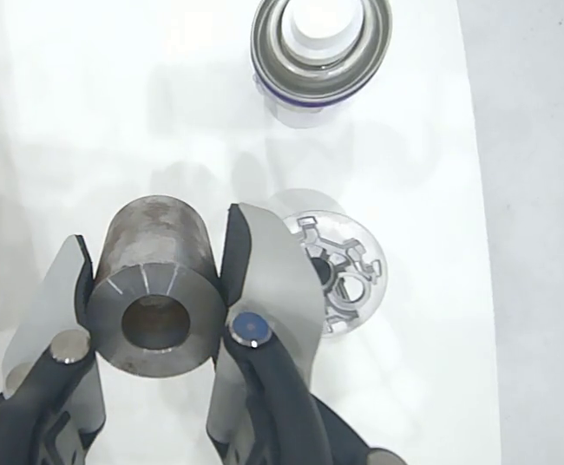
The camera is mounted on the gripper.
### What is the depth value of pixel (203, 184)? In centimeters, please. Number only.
24.3

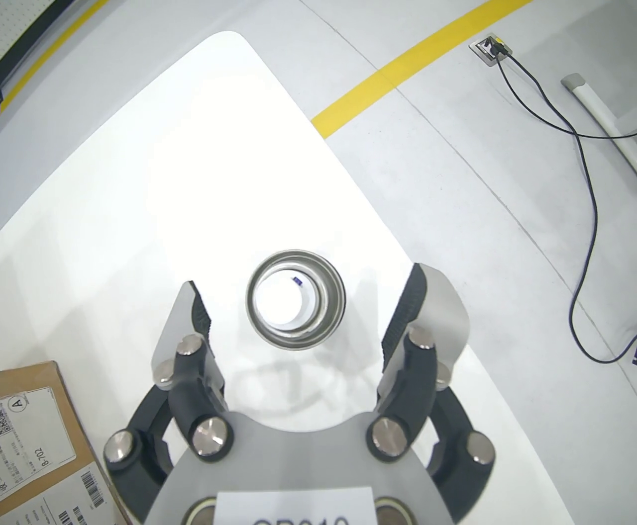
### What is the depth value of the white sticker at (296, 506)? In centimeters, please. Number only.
4.9

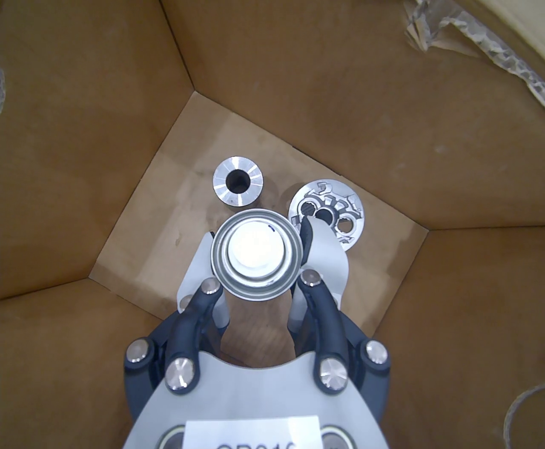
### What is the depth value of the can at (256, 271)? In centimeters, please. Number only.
9.1

